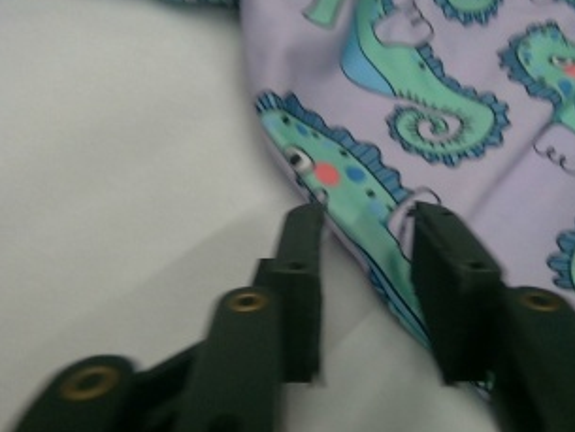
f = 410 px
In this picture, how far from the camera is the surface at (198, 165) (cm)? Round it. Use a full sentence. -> Along the camera's viewing axis, the surface at (198, 165) is 13 centimeters out.
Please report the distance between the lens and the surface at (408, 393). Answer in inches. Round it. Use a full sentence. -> The z-distance from the camera to the surface at (408, 393) is 4 inches.
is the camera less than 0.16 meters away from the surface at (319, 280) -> Yes
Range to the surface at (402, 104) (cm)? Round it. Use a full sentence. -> The distance from the camera to the surface at (402, 104) is 13 centimeters.
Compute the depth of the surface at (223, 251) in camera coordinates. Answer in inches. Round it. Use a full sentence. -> The surface at (223, 251) lies at roughly 5 inches from the camera.
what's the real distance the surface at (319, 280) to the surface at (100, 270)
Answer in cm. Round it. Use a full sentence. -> The distance from the surface at (319, 280) to the surface at (100, 270) is 7 centimeters.
